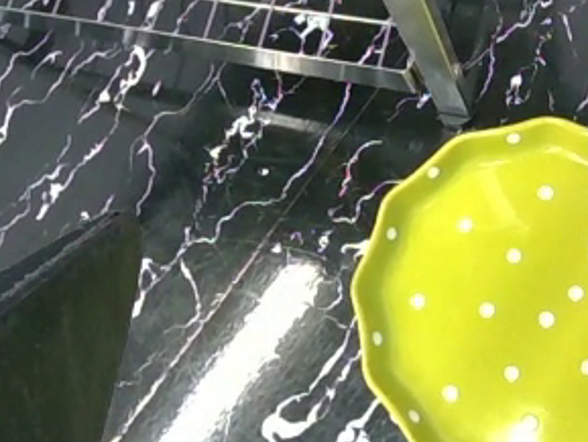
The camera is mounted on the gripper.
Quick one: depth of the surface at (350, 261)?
46.7cm

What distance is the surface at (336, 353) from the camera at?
45.8cm

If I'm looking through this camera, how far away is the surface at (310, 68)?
48.6cm

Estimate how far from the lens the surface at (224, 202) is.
50.3cm

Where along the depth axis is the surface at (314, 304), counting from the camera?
46.9cm

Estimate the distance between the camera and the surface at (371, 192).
47.1cm

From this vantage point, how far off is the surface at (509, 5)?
46.6cm

